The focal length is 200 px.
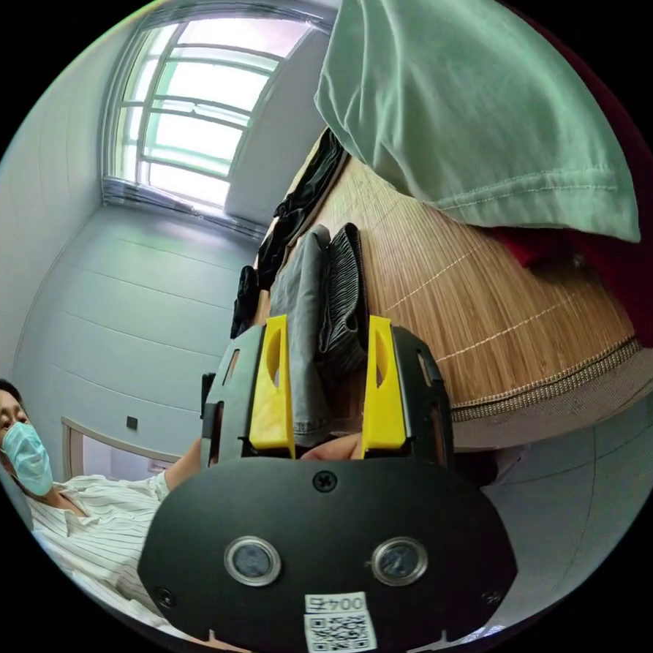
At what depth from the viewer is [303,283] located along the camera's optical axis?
0.271 m

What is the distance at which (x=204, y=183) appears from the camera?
1.931 m

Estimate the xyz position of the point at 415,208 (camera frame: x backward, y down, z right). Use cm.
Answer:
(-19.8, -13.5, 10.2)

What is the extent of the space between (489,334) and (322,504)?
0.437 ft

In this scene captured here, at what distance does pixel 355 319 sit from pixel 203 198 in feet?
10.007

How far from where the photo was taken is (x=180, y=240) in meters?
2.094

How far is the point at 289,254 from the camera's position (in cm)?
71.3

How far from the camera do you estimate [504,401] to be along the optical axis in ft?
0.289

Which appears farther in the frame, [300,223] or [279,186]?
[279,186]

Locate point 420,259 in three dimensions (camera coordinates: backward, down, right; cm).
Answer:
(-18.0, -6.6, 9.1)

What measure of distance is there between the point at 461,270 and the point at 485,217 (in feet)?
0.167

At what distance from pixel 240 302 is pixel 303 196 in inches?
25.45

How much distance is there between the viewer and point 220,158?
1.730 meters

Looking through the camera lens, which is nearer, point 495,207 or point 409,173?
point 495,207

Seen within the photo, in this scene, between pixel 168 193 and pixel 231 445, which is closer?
pixel 231 445

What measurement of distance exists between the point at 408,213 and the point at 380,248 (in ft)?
0.189

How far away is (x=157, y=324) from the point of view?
5.448ft

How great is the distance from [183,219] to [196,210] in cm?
25.0

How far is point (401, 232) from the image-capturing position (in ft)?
0.702

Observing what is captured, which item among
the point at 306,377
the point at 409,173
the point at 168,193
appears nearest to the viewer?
the point at 409,173

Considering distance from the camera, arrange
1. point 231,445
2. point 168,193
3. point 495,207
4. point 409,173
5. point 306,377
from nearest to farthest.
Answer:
point 231,445 → point 495,207 → point 409,173 → point 306,377 → point 168,193

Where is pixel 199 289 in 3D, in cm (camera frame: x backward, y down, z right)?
(-205.5, -42.7, -145.0)

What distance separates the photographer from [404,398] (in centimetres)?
7.2
